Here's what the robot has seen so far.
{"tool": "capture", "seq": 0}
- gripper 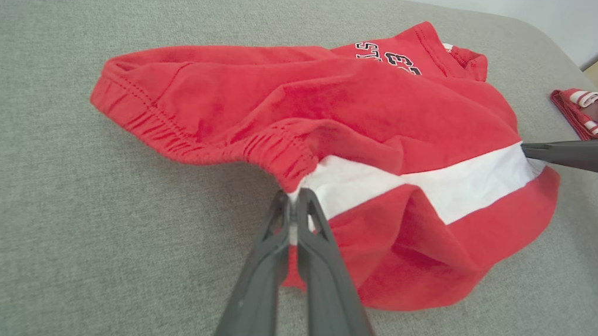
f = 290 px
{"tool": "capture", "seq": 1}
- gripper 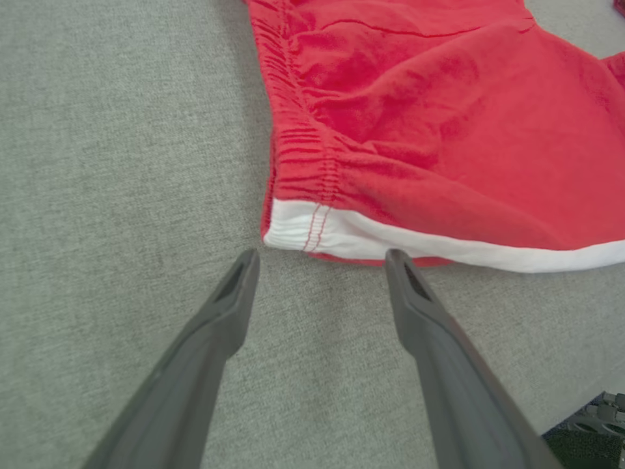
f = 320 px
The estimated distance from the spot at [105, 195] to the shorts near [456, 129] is 6.4in.
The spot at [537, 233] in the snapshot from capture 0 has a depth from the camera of 8.3in.
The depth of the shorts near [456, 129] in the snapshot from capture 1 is 6.3in.
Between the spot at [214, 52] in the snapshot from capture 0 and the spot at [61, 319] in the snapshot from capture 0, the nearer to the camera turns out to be the spot at [61, 319] in the snapshot from capture 0.
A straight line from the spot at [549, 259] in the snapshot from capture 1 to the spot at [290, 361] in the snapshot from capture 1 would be 5.0in long.
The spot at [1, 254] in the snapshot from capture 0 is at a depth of 4.4in.
